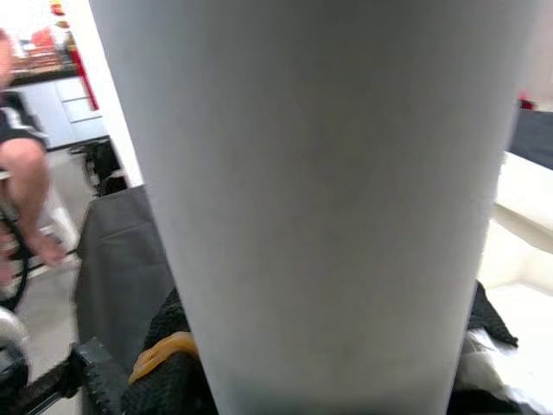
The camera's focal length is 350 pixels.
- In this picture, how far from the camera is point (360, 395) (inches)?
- About 2.3 in
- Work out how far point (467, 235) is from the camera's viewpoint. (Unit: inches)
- About 1.9 in
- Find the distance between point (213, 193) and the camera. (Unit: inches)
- About 1.8 in
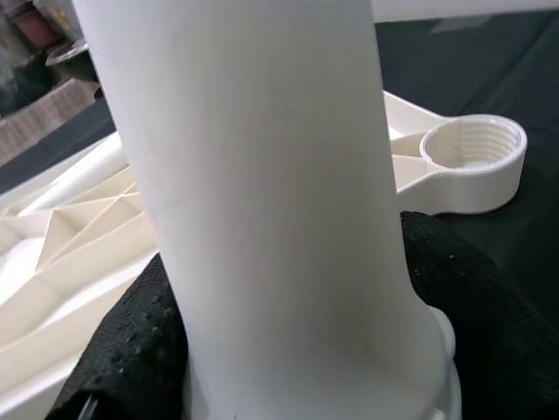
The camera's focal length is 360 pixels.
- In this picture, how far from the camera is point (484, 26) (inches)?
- About 14.8 in
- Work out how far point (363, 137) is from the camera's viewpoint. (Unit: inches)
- About 2.4 in
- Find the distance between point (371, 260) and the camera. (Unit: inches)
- About 2.2 in
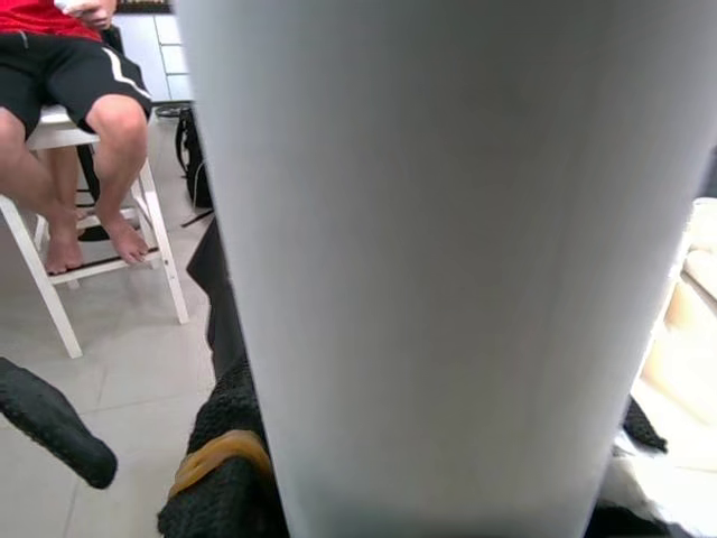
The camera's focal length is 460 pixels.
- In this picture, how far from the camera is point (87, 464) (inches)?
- About 7.5 in
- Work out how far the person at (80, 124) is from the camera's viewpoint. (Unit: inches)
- About 37.7 in
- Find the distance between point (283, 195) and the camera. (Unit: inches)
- About 1.9 in
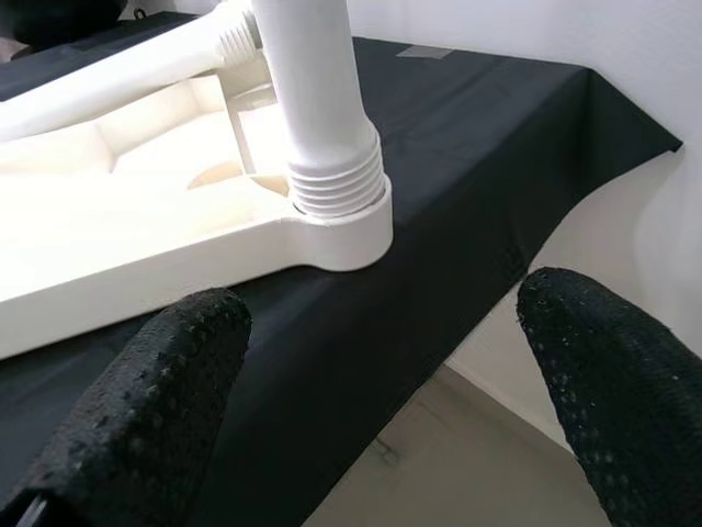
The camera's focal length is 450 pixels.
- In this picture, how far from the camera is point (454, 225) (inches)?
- About 11.8 in
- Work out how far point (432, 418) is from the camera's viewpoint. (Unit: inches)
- About 33.7 in
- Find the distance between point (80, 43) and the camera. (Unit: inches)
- About 33.2 in
